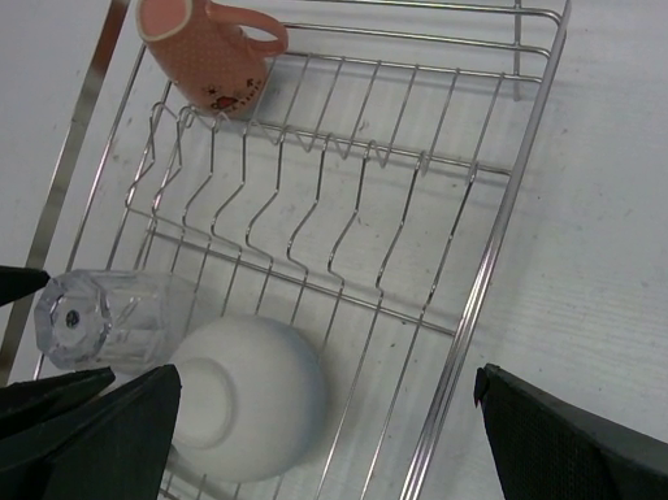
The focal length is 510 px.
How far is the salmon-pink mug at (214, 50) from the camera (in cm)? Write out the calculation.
Actual size ~ 10.1 cm
Edge pixels: (137, 6), (265, 80)
Size in the image = sqrt((265 - 137)**2 + (80 - 6)**2) = 148 px
Distance = focal length * actual size / size in the image = 510 * 10.1 / 148 = 34.8 cm
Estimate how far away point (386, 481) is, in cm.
35.5
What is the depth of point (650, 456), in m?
0.079
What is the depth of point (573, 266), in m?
0.324
